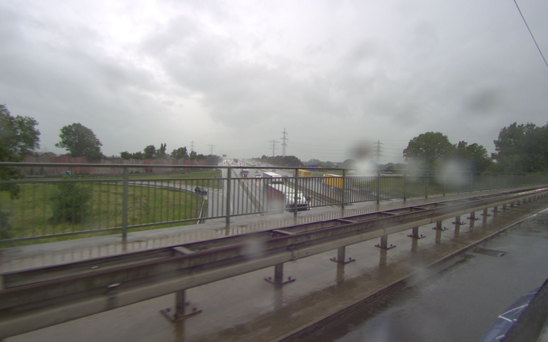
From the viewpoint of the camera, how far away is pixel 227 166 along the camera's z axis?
706cm

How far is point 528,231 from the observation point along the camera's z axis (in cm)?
777

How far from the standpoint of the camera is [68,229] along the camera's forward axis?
27.6m

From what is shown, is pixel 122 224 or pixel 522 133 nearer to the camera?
pixel 122 224

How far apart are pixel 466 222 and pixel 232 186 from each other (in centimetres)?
620

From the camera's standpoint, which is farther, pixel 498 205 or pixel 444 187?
pixel 444 187

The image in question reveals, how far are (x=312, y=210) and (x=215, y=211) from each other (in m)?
3.36

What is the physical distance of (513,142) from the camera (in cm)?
5909

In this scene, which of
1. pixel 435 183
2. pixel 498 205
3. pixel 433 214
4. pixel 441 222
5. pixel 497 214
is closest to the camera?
pixel 433 214

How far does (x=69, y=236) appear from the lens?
26095mm

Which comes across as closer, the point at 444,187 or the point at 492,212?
the point at 492,212

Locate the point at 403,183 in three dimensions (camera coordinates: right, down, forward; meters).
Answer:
(5.64, 0.52, 13.18)

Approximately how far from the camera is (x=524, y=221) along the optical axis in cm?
927

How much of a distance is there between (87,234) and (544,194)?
1328 inches

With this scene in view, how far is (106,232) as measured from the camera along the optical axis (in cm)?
2827

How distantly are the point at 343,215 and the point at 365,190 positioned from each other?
3.14m

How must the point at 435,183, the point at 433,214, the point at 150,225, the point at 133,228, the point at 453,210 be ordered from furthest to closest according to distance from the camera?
the point at 150,225
the point at 133,228
the point at 435,183
the point at 453,210
the point at 433,214

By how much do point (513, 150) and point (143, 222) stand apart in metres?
65.7

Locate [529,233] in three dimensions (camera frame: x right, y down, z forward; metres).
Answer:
(6.15, 1.45, 7.36)

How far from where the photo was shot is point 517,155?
53964mm

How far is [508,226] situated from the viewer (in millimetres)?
7956

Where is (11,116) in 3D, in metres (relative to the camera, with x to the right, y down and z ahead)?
(-67.22, -13.51, 75.03)

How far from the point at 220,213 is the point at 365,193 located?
20.5ft
